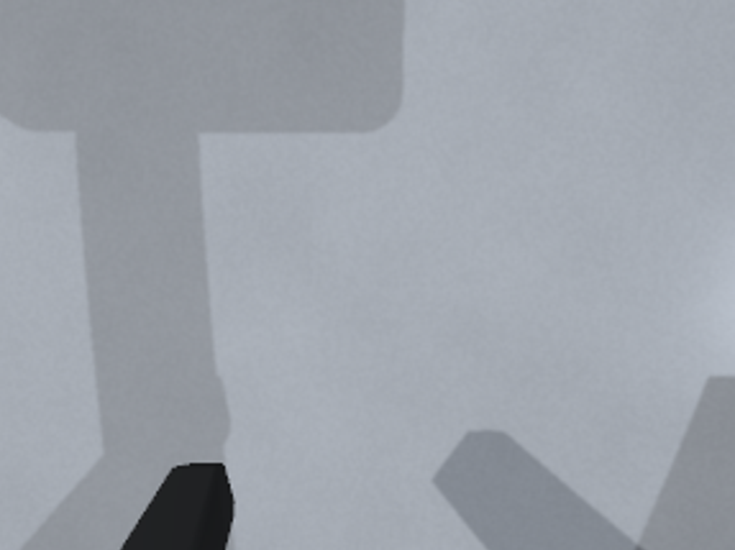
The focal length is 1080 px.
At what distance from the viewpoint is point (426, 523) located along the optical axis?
0.144 m

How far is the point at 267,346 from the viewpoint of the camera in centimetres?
14.5

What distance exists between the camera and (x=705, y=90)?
0.434ft

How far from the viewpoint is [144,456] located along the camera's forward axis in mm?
150

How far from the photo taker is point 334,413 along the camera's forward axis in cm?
14.5

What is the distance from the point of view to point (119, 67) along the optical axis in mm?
145

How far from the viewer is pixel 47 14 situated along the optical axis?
0.146 m

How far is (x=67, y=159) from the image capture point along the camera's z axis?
14.7cm
